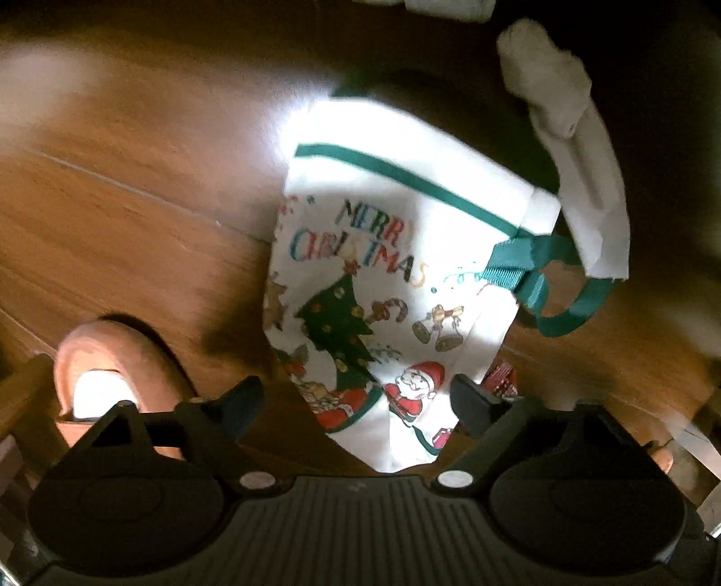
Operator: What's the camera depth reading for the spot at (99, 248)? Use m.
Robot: Depth: 0.152 m.
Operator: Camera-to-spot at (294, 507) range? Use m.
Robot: 0.053 m.
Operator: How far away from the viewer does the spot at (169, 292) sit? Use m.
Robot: 0.165 m or so.
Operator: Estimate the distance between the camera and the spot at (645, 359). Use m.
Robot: The spot at (645, 359) sits about 0.208 m away.
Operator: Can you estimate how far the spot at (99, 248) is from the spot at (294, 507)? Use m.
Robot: roughly 0.183 m
